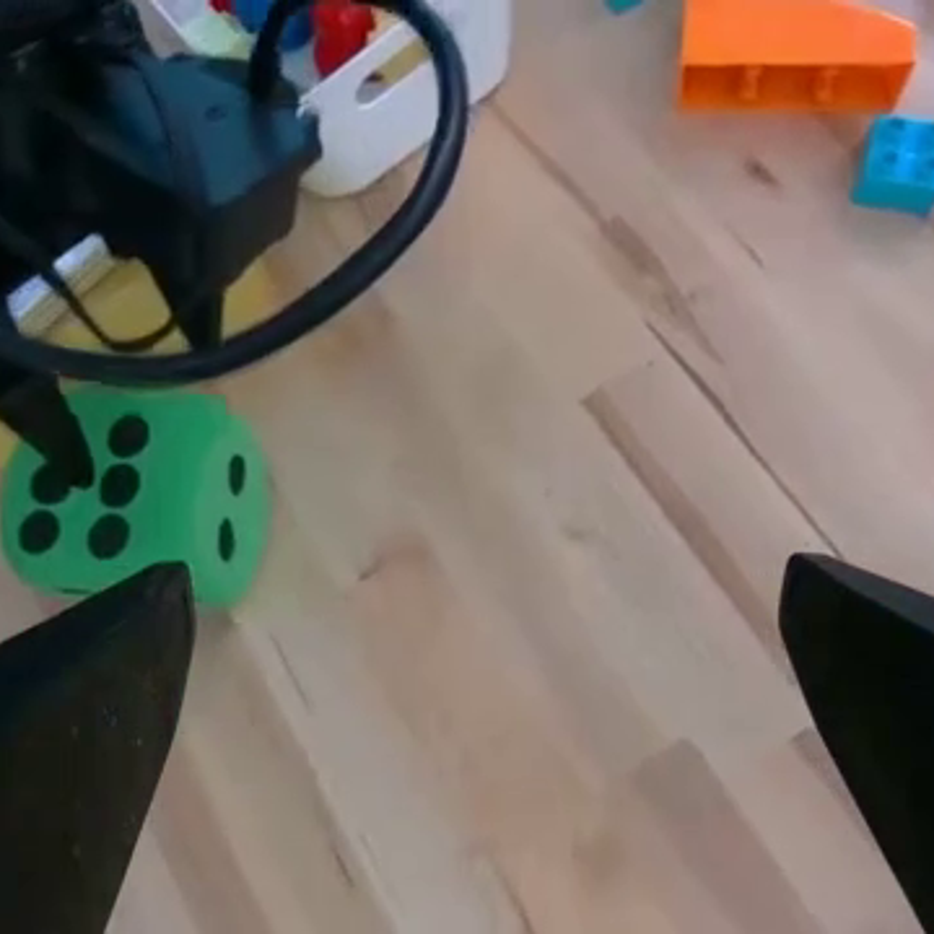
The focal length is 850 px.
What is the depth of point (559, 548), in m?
0.349
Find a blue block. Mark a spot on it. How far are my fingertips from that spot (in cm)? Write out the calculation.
Where the fingertips would meet: pixel (511, 604), depth ≈ 10.9 cm
Blue block: pixel (904, 169), depth ≈ 34.3 cm
Forward = object depth - fingertip depth = 34.3 - 10.9 = 23.4 cm
Right of the fingertips ≈ 18.4 cm
Down from the fingertips ≈ -13.7 cm
Distance = sqrt(forward^2 + right^2 + down^2) = sqrt(23.4^2 + 18.4^2 + (-13.7)^2) = 32.8 cm
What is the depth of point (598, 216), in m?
0.388
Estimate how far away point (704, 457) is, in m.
0.348
